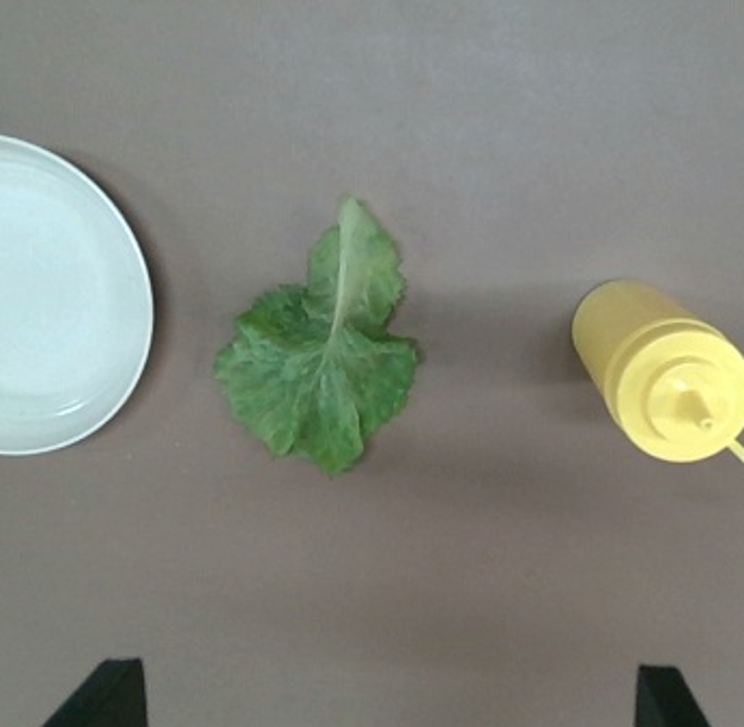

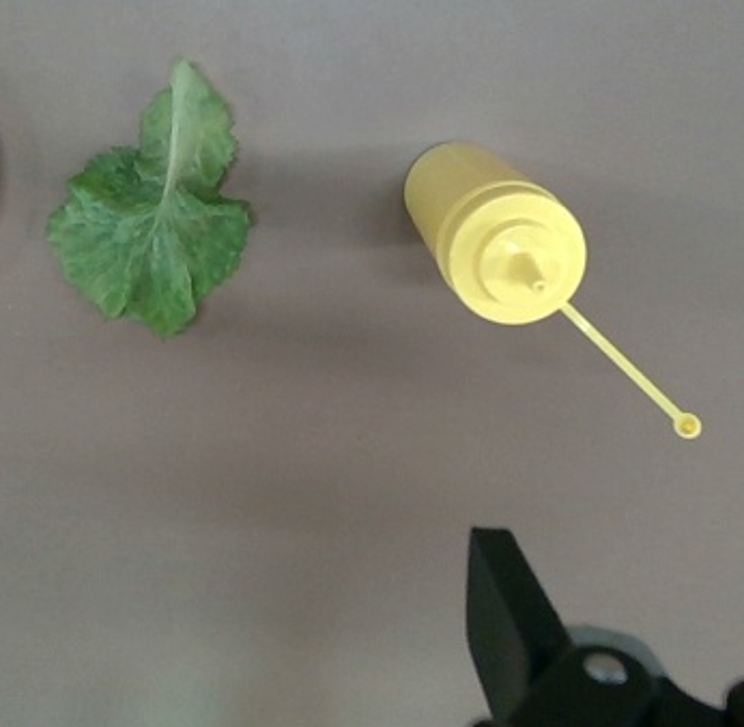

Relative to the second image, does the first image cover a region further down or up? up
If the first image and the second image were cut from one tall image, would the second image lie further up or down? down
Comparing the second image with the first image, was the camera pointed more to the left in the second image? no
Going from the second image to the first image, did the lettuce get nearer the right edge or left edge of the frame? right edge
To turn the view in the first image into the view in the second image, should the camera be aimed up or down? down
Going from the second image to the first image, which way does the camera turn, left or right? left
